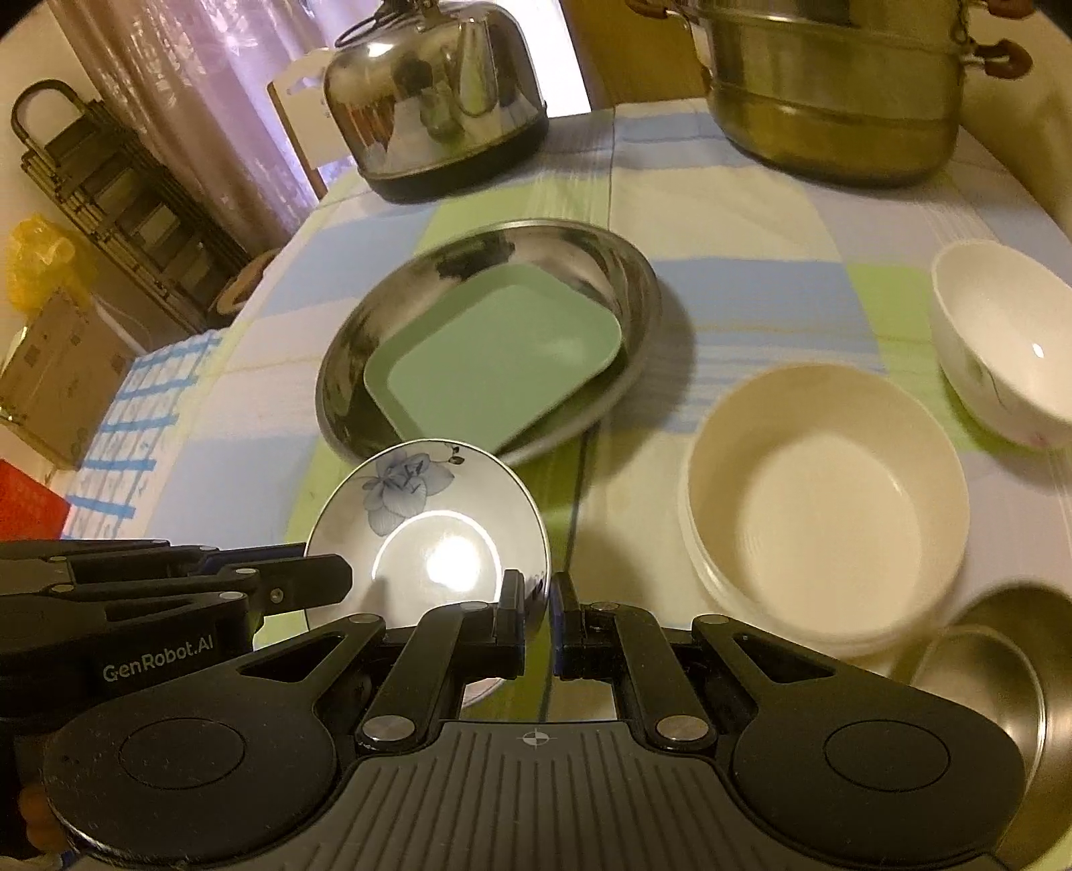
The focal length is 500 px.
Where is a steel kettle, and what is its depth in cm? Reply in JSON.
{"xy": [429, 89], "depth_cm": 36.5}
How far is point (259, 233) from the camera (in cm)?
176.5
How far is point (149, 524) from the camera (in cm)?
33.3
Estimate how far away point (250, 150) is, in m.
1.365
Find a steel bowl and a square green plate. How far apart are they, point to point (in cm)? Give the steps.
Steel bowl: at (589, 258), depth ≈ 29.7 cm
Square green plate: at (511, 340), depth ≈ 30.9 cm
Gap in the image plane ≈ 7.1 cm
Depth gap = 30.9 − 29.7 = 1.2 cm
Distance = √(gap in the image plane² + depth gap²) = √(7.1² + 1.2²) = 7.2 cm
